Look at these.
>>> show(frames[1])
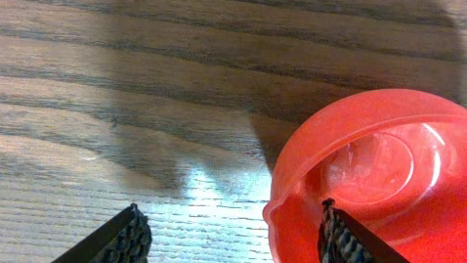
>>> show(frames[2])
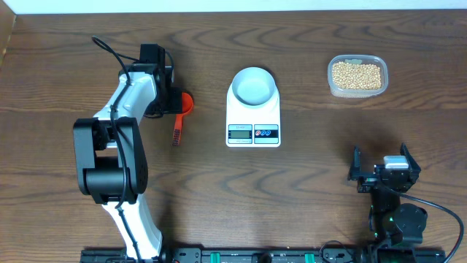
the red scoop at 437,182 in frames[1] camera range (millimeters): 94
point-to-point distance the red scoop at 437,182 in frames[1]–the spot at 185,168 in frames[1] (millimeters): 78
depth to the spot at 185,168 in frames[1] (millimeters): 108
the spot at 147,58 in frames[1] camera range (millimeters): 96
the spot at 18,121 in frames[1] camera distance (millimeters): 104
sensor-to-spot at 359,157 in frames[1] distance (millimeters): 95
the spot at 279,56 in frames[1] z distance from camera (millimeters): 94
